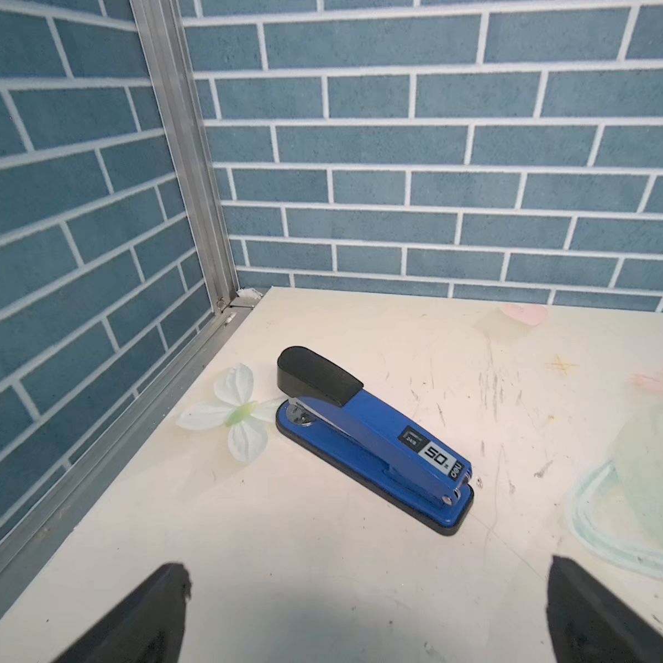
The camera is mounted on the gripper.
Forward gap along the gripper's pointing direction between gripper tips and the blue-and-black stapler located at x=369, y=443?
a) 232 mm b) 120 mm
b
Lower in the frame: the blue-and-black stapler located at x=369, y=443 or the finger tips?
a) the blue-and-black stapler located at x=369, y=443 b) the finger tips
b
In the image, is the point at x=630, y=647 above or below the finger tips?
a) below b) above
a
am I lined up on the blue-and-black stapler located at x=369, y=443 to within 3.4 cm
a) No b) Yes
a
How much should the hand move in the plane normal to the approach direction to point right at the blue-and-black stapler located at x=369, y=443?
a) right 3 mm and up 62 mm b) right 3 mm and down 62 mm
b
